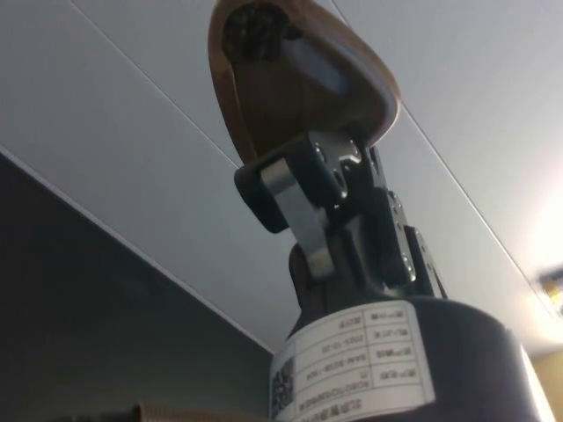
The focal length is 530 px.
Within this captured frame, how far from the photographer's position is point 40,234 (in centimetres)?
113.5

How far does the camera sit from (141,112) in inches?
40.09

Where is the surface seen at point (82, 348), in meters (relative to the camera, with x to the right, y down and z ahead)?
(-0.424, 0.270, 1.137)

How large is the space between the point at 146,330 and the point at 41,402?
30.3cm

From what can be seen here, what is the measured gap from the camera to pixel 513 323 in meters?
1.451

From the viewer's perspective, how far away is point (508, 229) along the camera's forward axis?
1.197 m

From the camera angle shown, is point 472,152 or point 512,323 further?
point 512,323

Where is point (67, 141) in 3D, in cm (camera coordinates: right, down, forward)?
(-43.0, -15.9, 107.3)

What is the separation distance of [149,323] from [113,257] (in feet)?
0.603

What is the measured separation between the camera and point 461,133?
1004 mm

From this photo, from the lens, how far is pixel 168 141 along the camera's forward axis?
3.499 ft

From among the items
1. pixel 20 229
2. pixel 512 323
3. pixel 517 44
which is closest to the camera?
pixel 517 44

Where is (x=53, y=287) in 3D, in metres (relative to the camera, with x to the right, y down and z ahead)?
(-0.479, 0.140, 1.123)

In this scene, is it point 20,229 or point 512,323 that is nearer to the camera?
point 20,229

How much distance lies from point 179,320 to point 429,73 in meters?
0.871

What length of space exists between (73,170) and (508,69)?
2.823 ft

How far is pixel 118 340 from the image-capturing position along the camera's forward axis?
121.9 centimetres

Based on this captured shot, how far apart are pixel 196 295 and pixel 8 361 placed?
1.751 feet

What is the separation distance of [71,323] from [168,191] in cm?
34.3

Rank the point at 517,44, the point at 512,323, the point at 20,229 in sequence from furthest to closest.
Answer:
the point at 512,323, the point at 20,229, the point at 517,44

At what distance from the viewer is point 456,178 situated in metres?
1.087

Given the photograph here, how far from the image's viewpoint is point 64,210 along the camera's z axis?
1203 millimetres

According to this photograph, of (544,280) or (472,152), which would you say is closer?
(472,152)
